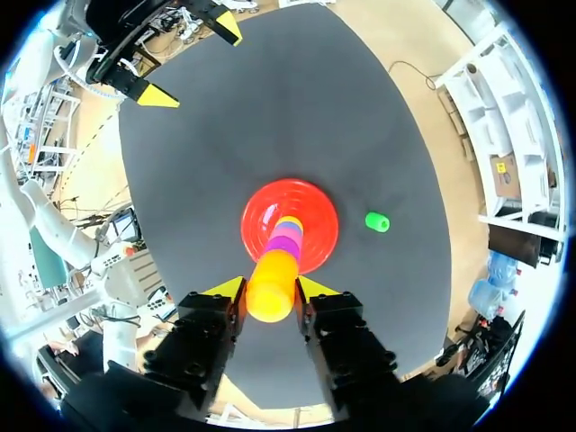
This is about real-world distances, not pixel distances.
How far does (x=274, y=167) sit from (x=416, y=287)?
0.397m

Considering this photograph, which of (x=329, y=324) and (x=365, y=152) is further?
(x=365, y=152)

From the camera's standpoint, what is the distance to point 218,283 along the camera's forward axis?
0.367 m

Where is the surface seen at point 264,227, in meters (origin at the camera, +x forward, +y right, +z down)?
(0.319, -0.022, 0.028)

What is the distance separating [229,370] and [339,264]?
0.449m

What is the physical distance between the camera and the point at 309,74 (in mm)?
304

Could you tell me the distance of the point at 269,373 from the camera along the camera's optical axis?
1.231 feet

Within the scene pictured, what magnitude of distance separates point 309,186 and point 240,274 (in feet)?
0.701

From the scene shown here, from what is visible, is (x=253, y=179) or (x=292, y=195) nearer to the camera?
(x=292, y=195)

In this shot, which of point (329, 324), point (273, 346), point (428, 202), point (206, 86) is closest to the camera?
point (329, 324)

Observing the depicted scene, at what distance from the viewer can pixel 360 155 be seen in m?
0.310

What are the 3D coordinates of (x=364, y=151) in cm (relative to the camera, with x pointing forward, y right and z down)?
(30.8, 15.9, -10.6)

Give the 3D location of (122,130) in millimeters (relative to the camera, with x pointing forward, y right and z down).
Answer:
(372, -439, -226)

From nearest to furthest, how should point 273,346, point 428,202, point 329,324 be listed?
point 329,324, point 428,202, point 273,346

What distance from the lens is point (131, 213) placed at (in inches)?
35.50

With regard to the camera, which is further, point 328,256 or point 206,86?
point 206,86

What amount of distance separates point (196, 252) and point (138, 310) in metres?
0.312

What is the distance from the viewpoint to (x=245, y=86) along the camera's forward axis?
1.058 feet

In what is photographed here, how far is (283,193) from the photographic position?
312 mm

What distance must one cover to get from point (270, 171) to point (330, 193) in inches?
4.46

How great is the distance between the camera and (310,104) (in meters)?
0.312

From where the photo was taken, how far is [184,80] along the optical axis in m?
0.336

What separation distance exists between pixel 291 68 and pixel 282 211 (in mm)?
290
